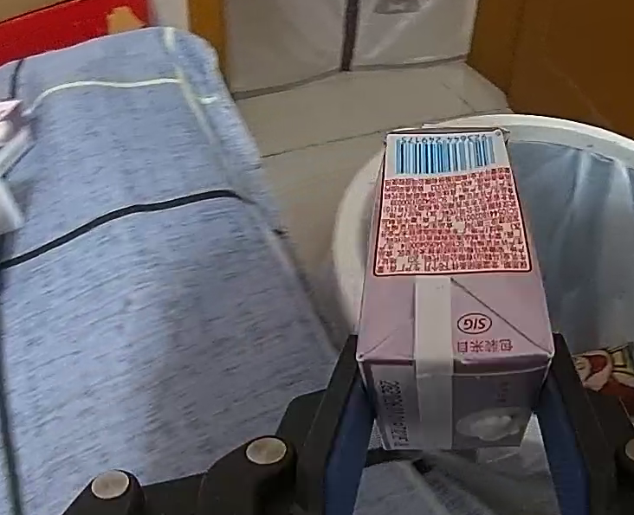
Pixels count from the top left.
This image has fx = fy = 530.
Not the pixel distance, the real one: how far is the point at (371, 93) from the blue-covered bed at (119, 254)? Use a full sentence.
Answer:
The direct distance between the point at (371, 93) and the blue-covered bed at (119, 254) works out to 124.7 centimetres.
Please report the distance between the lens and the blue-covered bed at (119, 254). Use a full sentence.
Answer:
The estimated depth of the blue-covered bed at (119, 254) from the camera is 25.1 centimetres.
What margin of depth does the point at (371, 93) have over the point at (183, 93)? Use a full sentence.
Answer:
Measured from the camera, the point at (371, 93) sits behind the point at (183, 93) by 100.8 centimetres.
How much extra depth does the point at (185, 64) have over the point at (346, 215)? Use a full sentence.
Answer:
Behind the point at (346, 215), at a greater camera distance, sits the point at (185, 64), by 15.3 centimetres.
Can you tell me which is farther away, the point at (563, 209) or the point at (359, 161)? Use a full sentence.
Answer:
Given the point at (563, 209) and the point at (359, 161), the farther one from the lens is the point at (359, 161).
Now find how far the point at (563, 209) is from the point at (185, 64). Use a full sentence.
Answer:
Measured in 3D, the distance from the point at (185, 64) to the point at (563, 209) is 32.4 centimetres.
